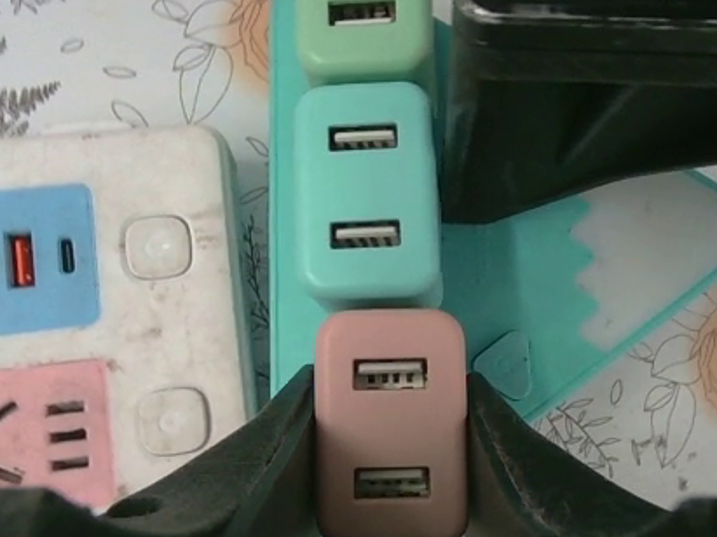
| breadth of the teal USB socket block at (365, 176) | 0.025 m. |
